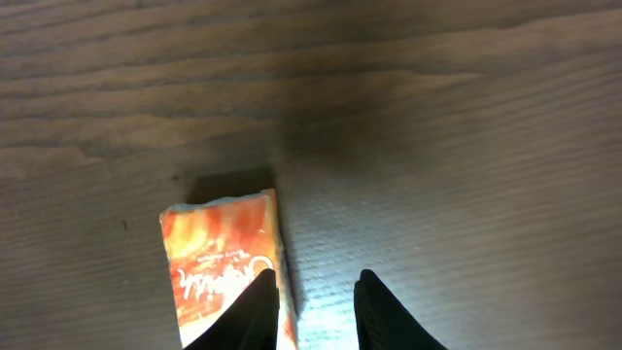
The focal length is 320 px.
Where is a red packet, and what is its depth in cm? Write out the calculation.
Location: (221, 233)
Edge pixels: (173, 287), (283, 268)
Apparent size = √((283 − 173)² + (287 − 268)²) = 112 px
Real size ≈ 4.8 cm
Distance from the camera = focal length × real size ÷ apparent size = 320 × 4.8 ÷ 112 = 13.7 cm
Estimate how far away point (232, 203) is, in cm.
13.8
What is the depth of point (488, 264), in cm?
15.7
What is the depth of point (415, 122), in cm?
15.5
